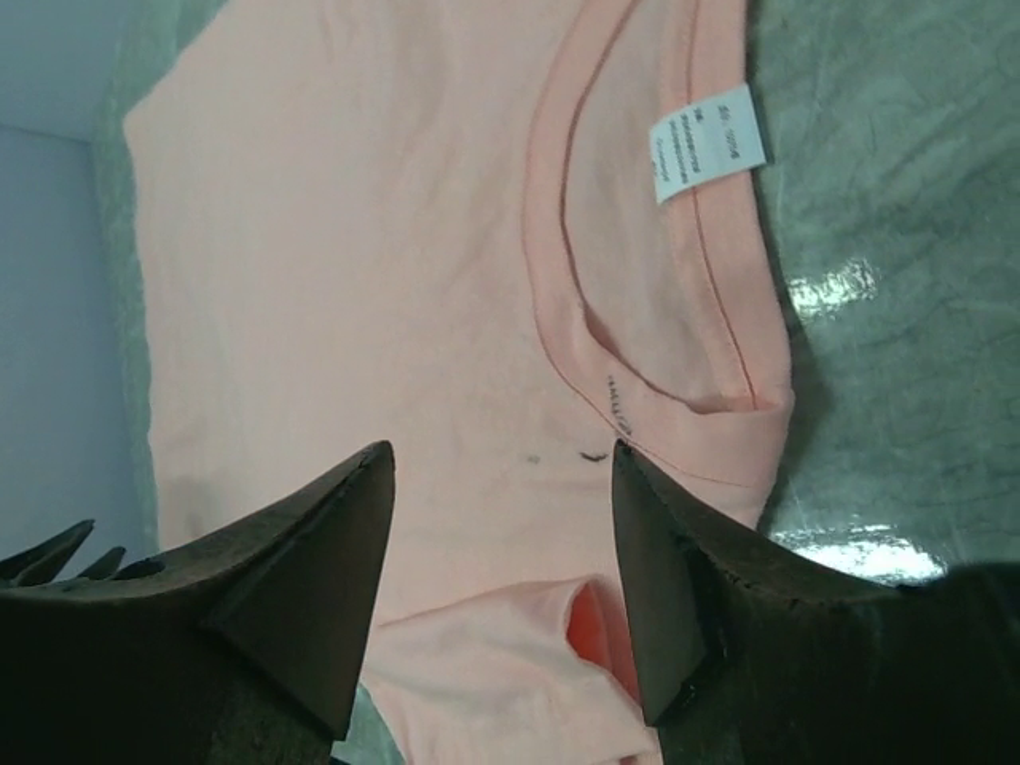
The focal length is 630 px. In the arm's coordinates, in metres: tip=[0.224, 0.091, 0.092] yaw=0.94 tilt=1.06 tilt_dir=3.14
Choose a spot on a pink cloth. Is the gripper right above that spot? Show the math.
Pink cloth: pixel (408, 243)
Going straight down, the gripper lands at: (694, 419)
Error right in the picture ≈ -0.160 m
Error up in the picture ≈ 0.072 m
Picture right, in the arm's axes = (cos(yaw), sin(yaw)) = (cos(0.94), sin(0.94)) = (0.590, 0.808)
Picture up, in the arm's axes = (-sin(yaw), cos(yaw)) = (-0.808, 0.590)
Move = error right × picture right + error up × picture up = -0.160 × (0.590, 0.808) + 0.072 × (-0.808, 0.590) = (-0.153, -0.087) m
New position = tip + move = (0.224, 0.091) + (-0.153, -0.087) = (0.071, 0.004) m
Length of the move = √((-0.153)² + (-0.087)²) = 0.176 m
Lined up (within 0.02 m)? 0.176 ≥ 0.02, so no
